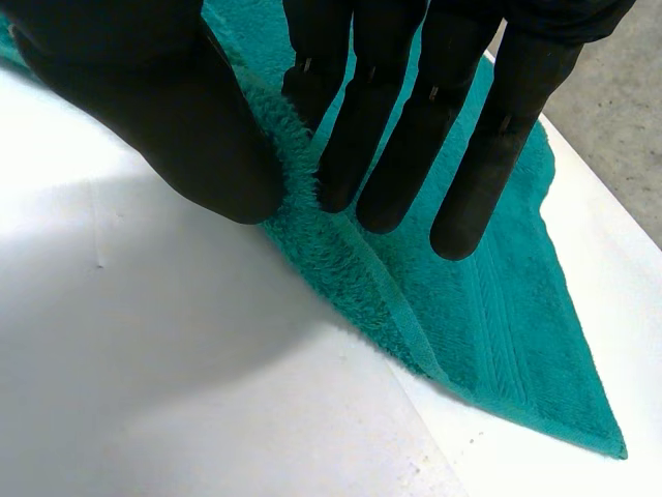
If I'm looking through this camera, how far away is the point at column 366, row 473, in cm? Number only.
12.8
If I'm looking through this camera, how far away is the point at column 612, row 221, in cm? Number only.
45.5
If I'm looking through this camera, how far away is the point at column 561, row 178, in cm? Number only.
43.1
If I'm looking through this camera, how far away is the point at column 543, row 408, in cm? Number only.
18.3
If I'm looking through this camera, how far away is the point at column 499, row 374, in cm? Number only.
17.9
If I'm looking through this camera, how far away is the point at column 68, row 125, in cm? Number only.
14.3
